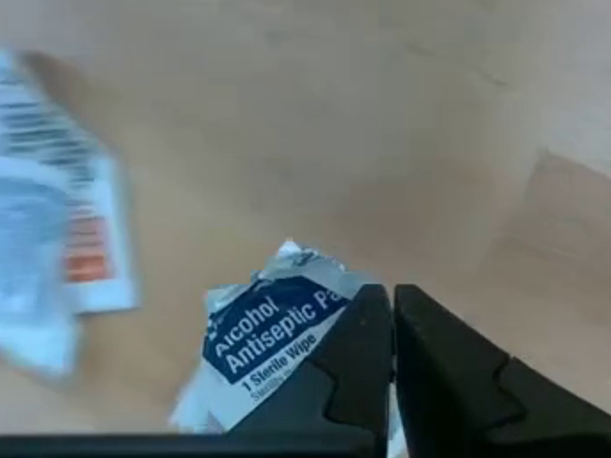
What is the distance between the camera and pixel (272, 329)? 13 cm.
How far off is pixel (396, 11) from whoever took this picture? 11 cm.
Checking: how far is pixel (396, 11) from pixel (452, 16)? 1 cm.
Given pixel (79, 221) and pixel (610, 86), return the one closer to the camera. Pixel (610, 86).
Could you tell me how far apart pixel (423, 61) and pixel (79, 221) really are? 8 cm.
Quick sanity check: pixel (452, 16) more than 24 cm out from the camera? No.
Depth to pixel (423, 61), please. 12 cm.
